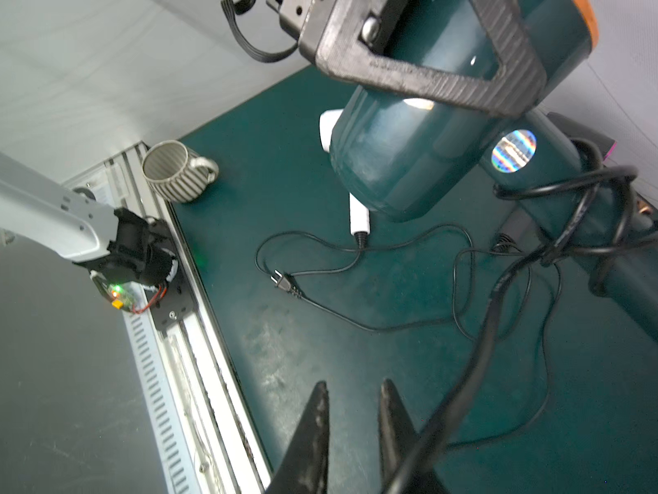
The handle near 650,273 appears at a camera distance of 12 centimetres.
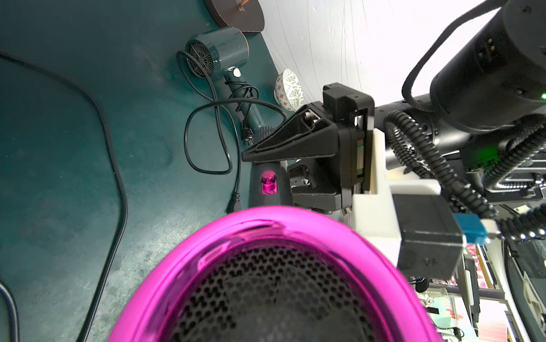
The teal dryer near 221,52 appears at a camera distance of 36 centimetres.
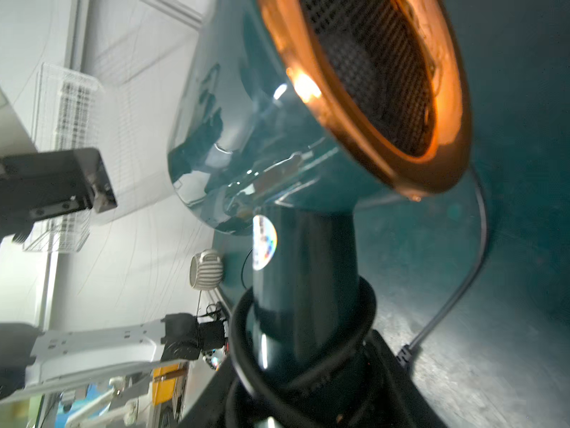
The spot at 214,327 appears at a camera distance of 62 centimetres.
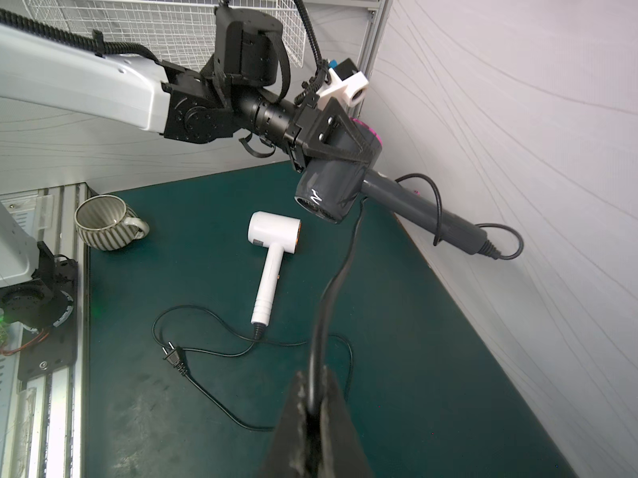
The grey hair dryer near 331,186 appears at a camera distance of 29 centimetres.
